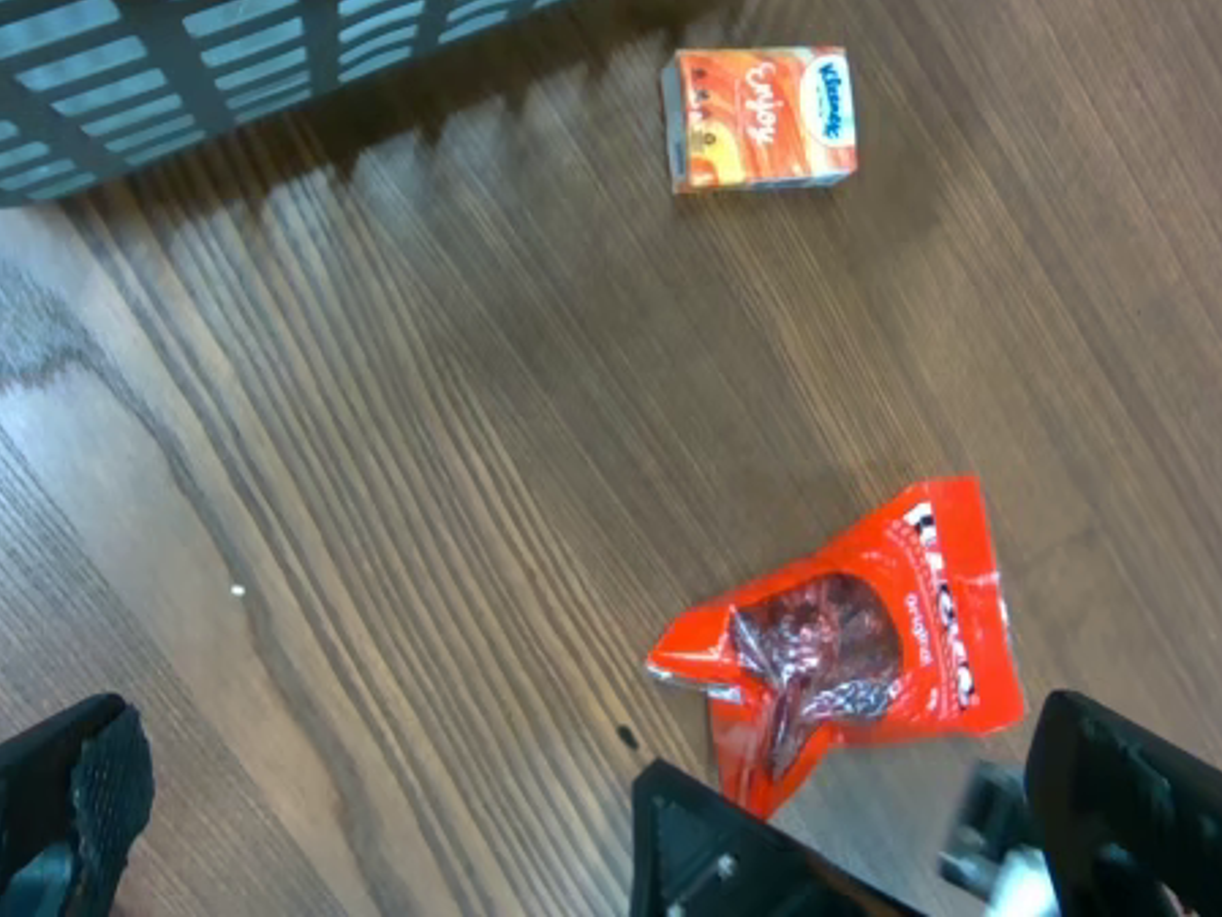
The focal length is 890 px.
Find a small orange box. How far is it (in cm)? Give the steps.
Pixel: (760, 102)
Edges: (669, 122), (854, 113)
Size in the image = sqrt((854 - 669)**2 + (122 - 113)**2) = 185 px
Physical size ~ 7.6 cm
Depth = focal length * physical size / size in the image = 890 * 7.6 / 185 = 36.6 cm
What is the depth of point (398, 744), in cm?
34.7
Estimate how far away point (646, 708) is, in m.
0.37
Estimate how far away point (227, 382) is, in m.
0.33
